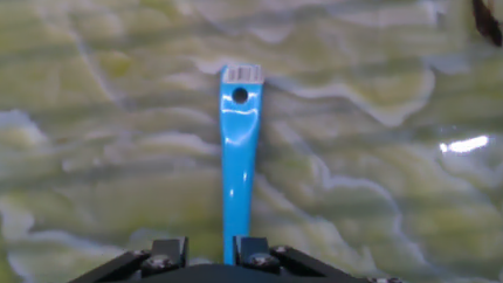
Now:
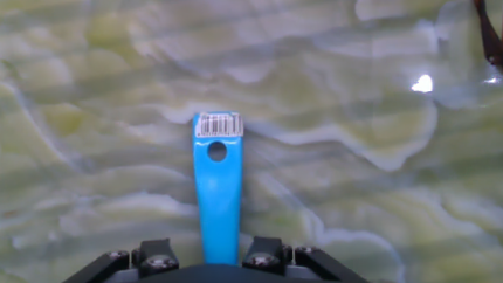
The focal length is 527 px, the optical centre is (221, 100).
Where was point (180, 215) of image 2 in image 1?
[205, 153]
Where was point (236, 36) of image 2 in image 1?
[262, 3]
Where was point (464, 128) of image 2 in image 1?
[458, 91]
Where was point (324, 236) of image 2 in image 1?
[330, 181]
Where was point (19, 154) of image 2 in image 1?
[74, 92]
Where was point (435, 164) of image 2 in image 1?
[431, 122]
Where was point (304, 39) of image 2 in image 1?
[320, 7]
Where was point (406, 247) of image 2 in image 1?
[402, 195]
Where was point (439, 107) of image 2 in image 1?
[435, 72]
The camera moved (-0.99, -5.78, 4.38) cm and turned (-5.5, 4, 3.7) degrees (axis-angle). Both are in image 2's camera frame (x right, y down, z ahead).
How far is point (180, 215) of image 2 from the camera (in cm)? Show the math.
Same point in image 1: (205, 153)
Lens distortion: small
Without the rotation = (205, 153) rotated by (5.5, -4, -3.7) degrees = (170, 104)
Shift in y = 104 - 215 = -111 px
Pixels from centre = 104 - 100 = 4 px
Depth = (focal length × move down - pixels from centre × move ahead) / shift = (527 × (-5.78) - 4 × 4.38) / (-111) = (-3046.06 - 17.52) / (-111) = -3063.58 / (-111) = 27.6 cm
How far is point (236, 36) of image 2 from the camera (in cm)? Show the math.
Same point in image 1: (262, 3)
Lens distortion: small
Without the rotation = (262, 3) rotated by (5.5, -4, -3.7) degrees = (218, -51)
Shift in y = -51 - 36 = -87 px
Pixels from centre = -51 - 100 = -151 px
Depth = (focal length × move down - pixels from centre × move ahead) / shift = (527 × (-5.78) - (-151) × 4.38) / (-87) = (-3046.06 - (-661.38)) / (-87) = -2384.68 / (-87) = 27.4 cm
